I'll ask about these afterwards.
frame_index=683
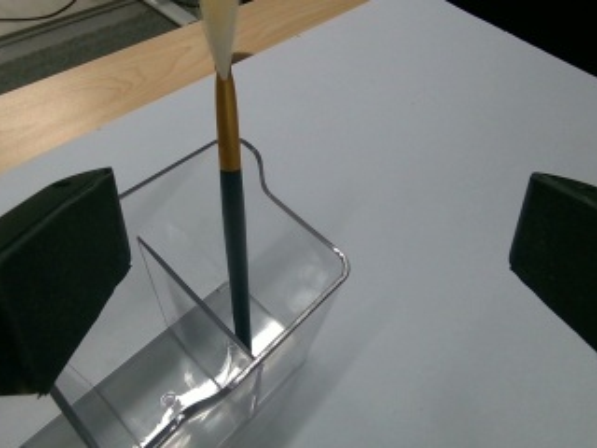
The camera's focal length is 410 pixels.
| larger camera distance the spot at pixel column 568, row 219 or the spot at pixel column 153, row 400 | the spot at pixel column 153, row 400 |
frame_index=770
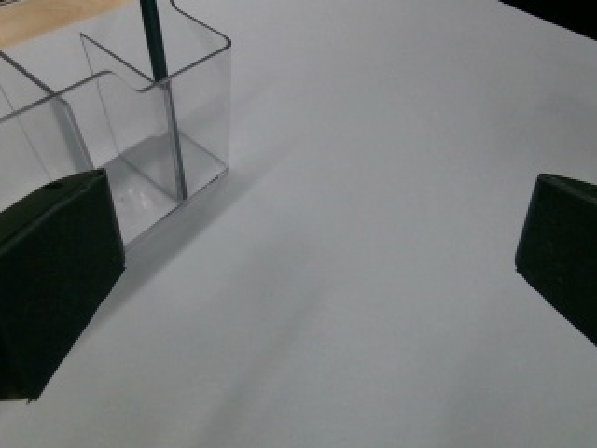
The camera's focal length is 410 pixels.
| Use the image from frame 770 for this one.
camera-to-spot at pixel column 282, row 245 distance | 23.0 centimeters |
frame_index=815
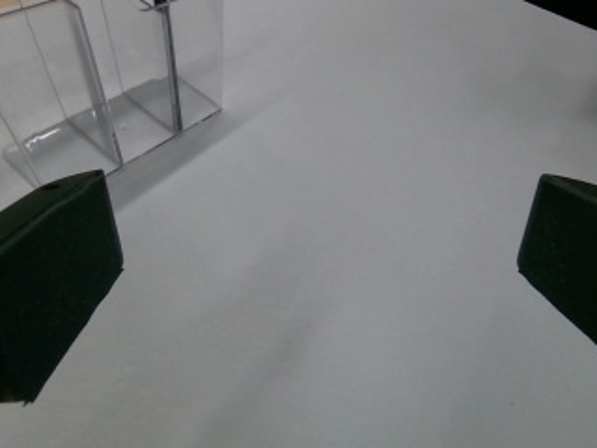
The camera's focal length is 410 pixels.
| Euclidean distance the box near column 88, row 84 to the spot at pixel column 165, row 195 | 7.0 centimeters |
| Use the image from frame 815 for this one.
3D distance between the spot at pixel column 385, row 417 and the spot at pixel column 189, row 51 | 21.1 centimeters |
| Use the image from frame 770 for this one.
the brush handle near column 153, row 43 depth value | 20.3 centimeters |
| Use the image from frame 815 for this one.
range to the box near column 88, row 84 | 18.9 centimeters |
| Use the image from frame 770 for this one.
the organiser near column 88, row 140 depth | 15.2 centimeters |
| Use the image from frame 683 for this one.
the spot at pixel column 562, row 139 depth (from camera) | 33.3 centimeters |
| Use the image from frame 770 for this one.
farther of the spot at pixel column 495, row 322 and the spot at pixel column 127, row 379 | the spot at pixel column 495, row 322 |
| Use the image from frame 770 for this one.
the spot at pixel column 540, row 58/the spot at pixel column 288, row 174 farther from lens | the spot at pixel column 540, row 58 |
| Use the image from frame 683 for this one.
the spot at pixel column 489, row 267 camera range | 24.7 centimeters |
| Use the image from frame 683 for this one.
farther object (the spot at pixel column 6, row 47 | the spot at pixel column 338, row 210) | the spot at pixel column 6, row 47 |
